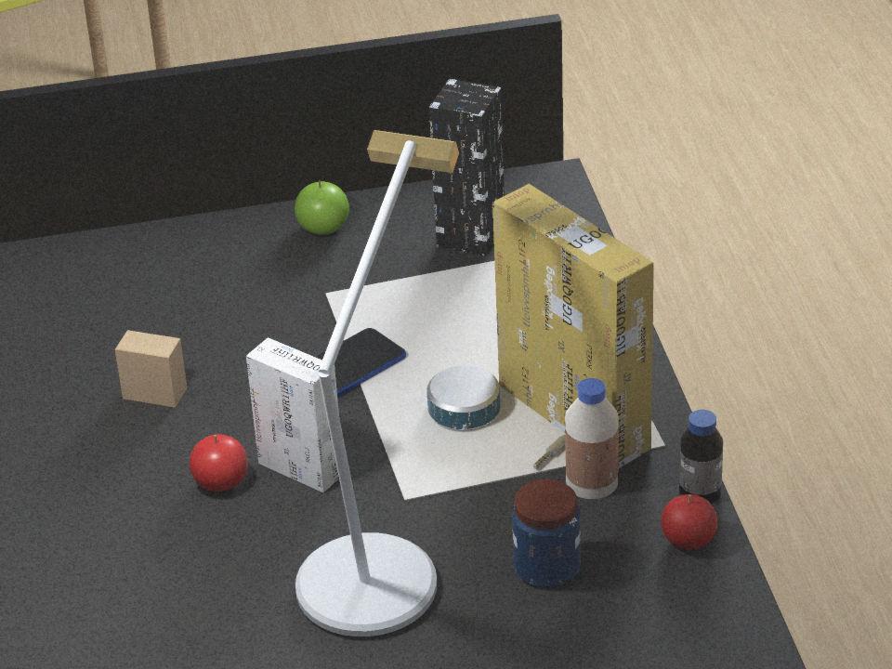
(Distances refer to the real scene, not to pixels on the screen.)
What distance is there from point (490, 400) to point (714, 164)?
1.808 metres

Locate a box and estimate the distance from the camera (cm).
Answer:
(474, 168), 300.1 cm

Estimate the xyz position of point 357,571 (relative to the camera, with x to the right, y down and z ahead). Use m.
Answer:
(-0.095, 0.255, 2.603)

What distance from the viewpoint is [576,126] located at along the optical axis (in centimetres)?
462.5

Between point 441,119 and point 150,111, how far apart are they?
0.470m

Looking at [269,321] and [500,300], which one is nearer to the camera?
[500,300]

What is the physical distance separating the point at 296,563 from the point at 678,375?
1.490 metres

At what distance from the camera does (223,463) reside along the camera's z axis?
270.4 centimetres

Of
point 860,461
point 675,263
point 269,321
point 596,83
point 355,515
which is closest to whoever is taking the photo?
point 355,515

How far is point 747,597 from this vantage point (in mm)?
2573

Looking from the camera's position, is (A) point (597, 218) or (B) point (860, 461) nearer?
(A) point (597, 218)

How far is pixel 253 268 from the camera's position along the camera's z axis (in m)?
3.079

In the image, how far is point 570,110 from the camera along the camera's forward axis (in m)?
4.672

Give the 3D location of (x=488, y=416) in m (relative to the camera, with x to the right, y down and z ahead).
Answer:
(0.049, 0.095, 2.803)

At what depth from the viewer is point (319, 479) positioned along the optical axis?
8.938ft

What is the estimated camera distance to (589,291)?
2.627 metres

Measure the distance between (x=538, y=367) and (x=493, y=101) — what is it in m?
0.386

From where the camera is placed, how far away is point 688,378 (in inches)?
157.86
